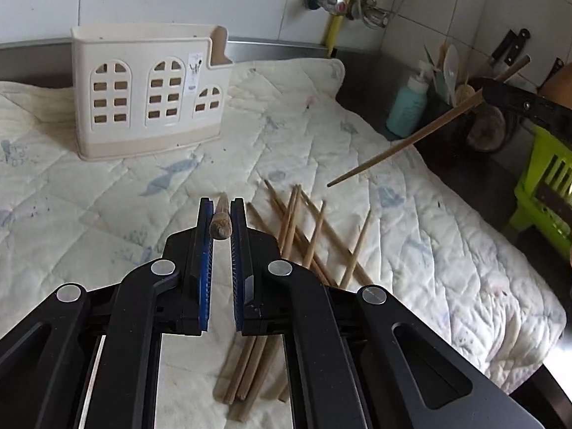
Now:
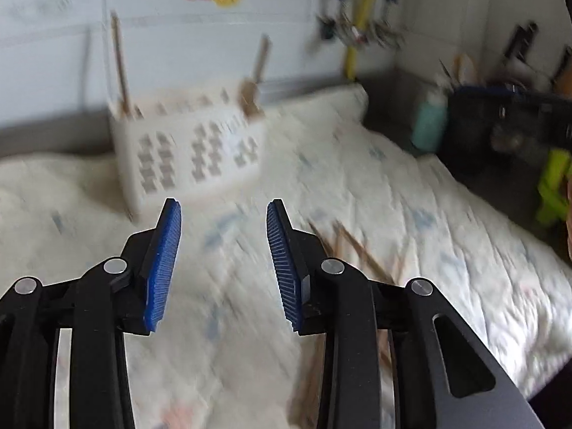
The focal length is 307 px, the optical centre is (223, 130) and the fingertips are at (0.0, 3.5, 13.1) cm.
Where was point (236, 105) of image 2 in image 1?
[202, 44]
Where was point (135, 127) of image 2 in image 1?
[93, 53]
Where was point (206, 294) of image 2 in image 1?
[142, 237]
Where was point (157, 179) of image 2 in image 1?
[110, 112]
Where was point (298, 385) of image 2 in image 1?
[228, 355]
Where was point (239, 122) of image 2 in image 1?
[203, 64]
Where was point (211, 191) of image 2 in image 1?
[165, 133]
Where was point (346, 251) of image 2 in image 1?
[302, 215]
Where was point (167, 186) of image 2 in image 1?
[118, 120]
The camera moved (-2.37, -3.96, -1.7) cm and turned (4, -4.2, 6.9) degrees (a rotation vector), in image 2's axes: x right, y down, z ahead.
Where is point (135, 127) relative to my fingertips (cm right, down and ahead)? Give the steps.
Match in image 1: (93, 53)
Lens distortion: too large to triangulate
Estimated depth ≈ 29.8 cm
Right of the camera ≈ -8.8 cm
Down from the camera ≈ -0.3 cm
From the fingertips = (right, down, depth) − fingertips = (-8.8, -0.3, 29.8) − (0.0, 3.5, 13.1) = (-8.8, -3.8, 16.7) cm
Would the fingertips close on that exact spot? no
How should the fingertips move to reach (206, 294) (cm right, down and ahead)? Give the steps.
Match in image 1: (142, 237)
Lens distortion: too large to triangulate
Estimated depth ≈ 26.8 cm
Right of the camera ≈ -1.6 cm
Down from the camera ≈ 16.0 cm
From the fingertips = (right, down, depth) − fingertips = (-1.6, 16.0, 26.8) − (0.0, 3.5, 13.1) = (-1.6, 12.5, 13.7) cm
Would the fingertips close on that exact spot? no
